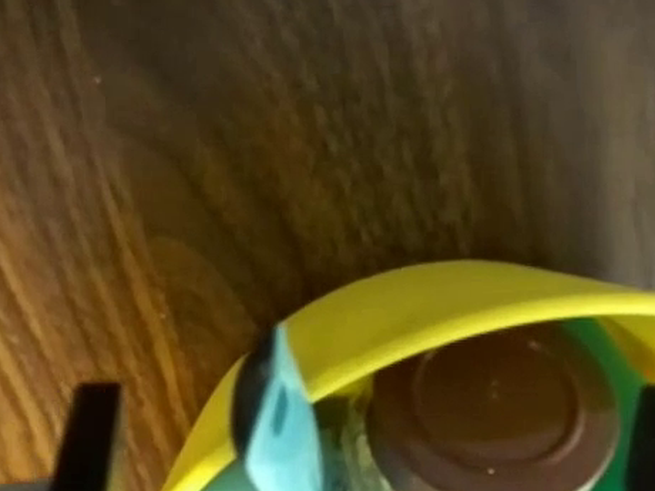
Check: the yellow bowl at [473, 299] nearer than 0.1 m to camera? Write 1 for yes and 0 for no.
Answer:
0
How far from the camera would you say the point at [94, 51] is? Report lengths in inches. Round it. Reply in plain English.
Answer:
The distance between the lens and the point at [94, 51] is 8 in.
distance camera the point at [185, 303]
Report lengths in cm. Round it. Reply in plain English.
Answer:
Along the camera's viewing axis, the point at [185, 303] is 24 cm out.
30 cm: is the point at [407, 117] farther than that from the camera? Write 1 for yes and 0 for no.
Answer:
0
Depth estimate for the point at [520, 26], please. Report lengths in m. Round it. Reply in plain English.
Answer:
The estimated depth of the point at [520, 26] from the camera is 0.23 m.
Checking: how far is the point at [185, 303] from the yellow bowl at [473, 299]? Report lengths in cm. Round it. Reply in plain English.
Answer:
The real-world distance between the point at [185, 303] and the yellow bowl at [473, 299] is approximately 7 cm.
